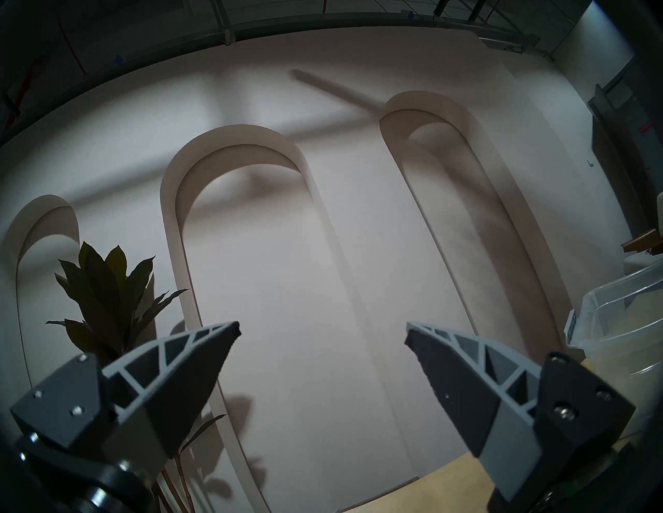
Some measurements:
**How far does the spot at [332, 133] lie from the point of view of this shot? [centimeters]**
143.2 cm

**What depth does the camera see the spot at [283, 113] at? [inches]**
56.4 in

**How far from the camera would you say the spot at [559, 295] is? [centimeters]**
140.5 cm

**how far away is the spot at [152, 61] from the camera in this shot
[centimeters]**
146.0 cm

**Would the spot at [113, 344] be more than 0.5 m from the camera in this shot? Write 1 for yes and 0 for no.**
1

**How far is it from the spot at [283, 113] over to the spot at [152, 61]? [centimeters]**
113.1 cm

